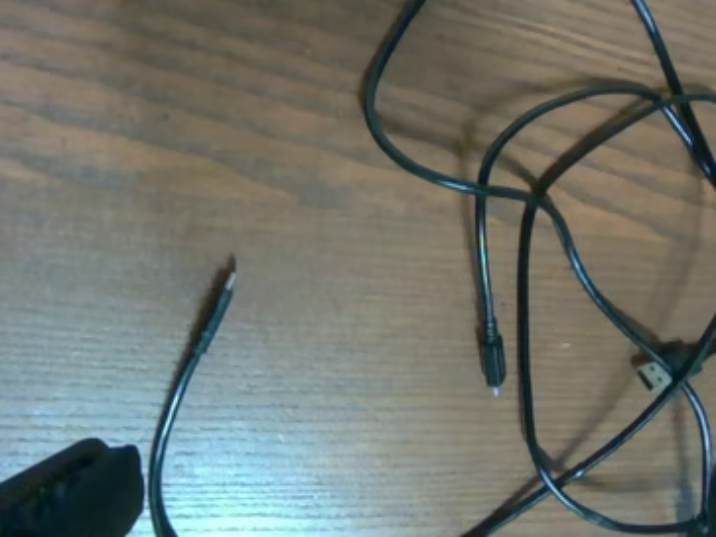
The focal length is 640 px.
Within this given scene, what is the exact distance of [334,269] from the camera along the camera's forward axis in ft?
0.860

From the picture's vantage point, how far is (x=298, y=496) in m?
0.263

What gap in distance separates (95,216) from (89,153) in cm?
2.2

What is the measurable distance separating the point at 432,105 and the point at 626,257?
4.72 inches

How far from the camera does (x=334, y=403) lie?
26.5cm

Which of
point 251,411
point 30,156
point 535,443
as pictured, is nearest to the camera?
point 30,156

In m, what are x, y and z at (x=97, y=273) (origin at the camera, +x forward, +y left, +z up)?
(0.241, 0.092, -0.002)

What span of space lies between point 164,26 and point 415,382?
17.0 cm

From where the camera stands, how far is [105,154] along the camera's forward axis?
0.788ft

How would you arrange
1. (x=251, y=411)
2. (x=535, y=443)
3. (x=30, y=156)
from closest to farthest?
1. (x=30, y=156)
2. (x=251, y=411)
3. (x=535, y=443)

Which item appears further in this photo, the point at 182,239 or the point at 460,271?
the point at 460,271

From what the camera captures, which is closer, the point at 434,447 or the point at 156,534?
the point at 156,534

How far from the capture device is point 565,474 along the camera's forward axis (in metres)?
0.293

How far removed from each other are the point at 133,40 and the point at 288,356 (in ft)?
0.429

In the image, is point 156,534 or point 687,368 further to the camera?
point 687,368

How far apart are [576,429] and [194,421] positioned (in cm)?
17.1

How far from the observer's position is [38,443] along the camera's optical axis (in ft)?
0.785

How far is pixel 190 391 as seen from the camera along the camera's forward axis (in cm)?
25.1

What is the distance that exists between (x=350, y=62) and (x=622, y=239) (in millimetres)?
152

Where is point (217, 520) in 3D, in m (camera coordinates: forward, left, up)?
(0.256, 0.053, -0.097)

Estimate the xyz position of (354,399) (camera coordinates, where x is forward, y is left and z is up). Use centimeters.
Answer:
(26.7, 0.1, -5.4)

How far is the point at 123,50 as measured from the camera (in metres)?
0.240

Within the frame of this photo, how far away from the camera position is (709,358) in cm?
31.3
